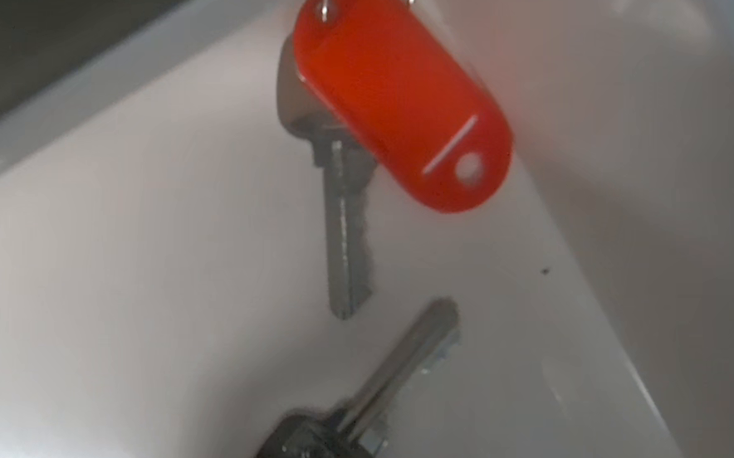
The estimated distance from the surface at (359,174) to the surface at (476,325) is 4 centimetres.
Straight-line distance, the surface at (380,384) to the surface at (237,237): 5 centimetres.
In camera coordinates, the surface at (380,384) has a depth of 14 centimetres.
